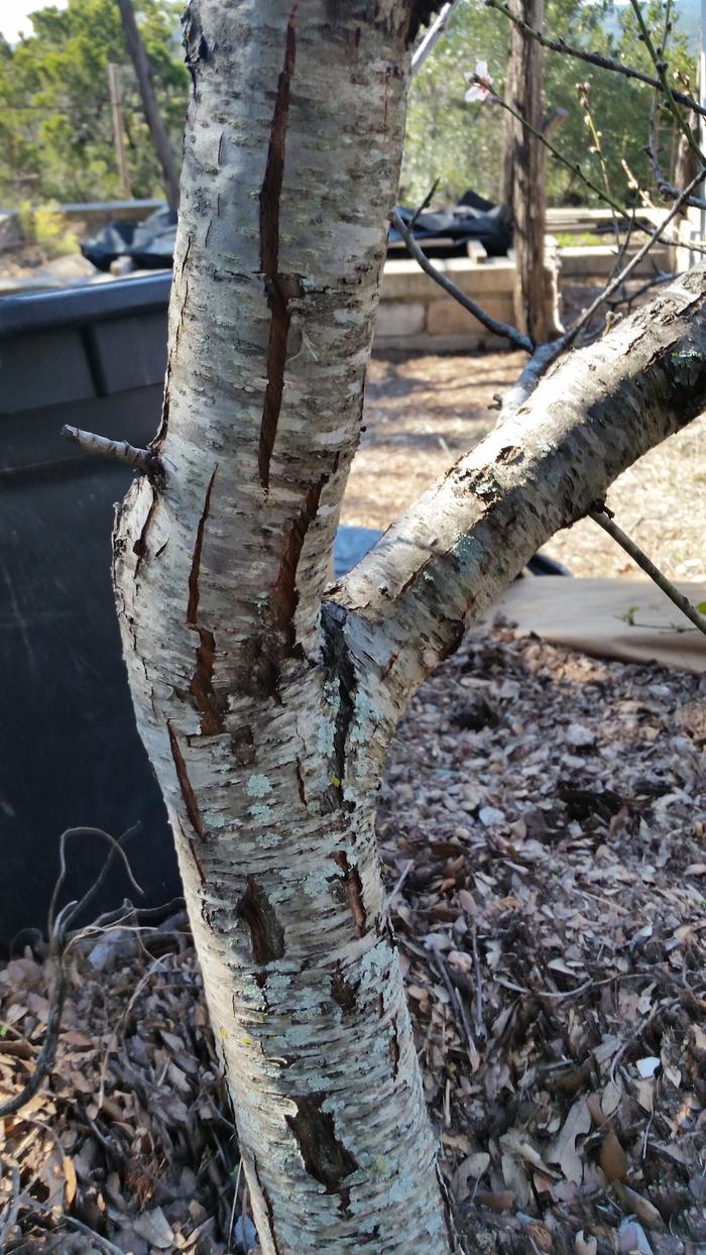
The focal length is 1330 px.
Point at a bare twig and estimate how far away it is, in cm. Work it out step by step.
Location: (458, 293)
Edge pixels: (391, 221), (531, 351)
Apparent size = sqrt((531 - 391)^2 + (351 - 221)^2) = 191 px
Real size: about 12.2 cm
Distance = focal length * real size / apparent size = 1330 * 12.2 / 191 = 85.0 cm
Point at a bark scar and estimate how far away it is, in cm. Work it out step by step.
Location: (272, 260)
Edge pixels: (264, 489), (295, 4)
Apparent size = sqrt((295 - 264)^2 + (489 - 4)^2) = 486 px
Real size: about 26.5 cm
Distance = focal length * real size / apparent size = 1330 * 26.5 / 486 = 72.5 cm
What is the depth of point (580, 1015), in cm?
92.6
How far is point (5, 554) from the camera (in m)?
0.93
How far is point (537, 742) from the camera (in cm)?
109.7
